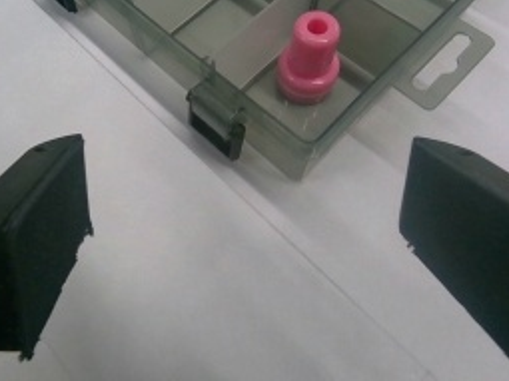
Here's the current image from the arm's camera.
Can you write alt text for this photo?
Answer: A pink stepped cylindrical part sits in a translucent grey compartment box, seen between two dark gripper fingers.
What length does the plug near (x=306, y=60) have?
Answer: The span of the plug near (x=306, y=60) along its longest direction is 3.9 centimetres.
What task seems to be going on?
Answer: A gripper seems to be picking up or placing a small pink part in a compartment box.
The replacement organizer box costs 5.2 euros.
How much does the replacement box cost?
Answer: The replacement box costs 5.2 euros.
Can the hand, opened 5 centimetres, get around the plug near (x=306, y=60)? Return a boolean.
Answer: True
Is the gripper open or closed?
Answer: open
